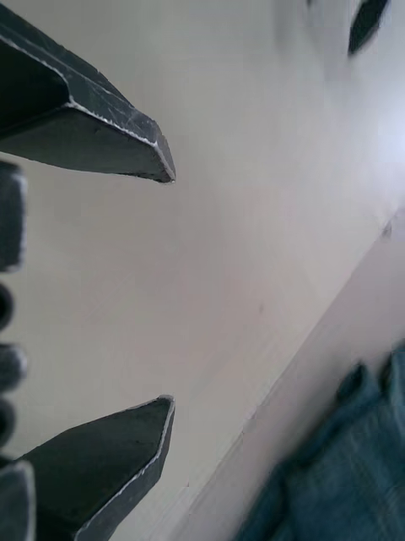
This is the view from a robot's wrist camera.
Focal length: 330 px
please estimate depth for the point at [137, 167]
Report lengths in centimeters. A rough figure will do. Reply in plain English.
The distance between the lens and the point at [137, 167] is 9 cm.
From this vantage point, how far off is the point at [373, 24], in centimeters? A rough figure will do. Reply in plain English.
The depth of the point at [373, 24] is 27 cm.
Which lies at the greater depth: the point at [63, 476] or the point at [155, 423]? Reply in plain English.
From the camera's viewpoint, the farther of the point at [63, 476] and the point at [155, 423] is the point at [155, 423].
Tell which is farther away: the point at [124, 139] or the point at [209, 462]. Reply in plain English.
For the point at [124, 139] versus the point at [209, 462], the deeper object is the point at [209, 462].
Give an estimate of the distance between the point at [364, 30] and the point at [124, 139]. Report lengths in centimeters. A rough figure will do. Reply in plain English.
The point at [124, 139] lies at a distance from the point at [364, 30] of about 32 cm.
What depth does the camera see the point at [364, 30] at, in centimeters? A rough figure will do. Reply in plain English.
From where the picture was taken, the point at [364, 30] is about 28 cm away.
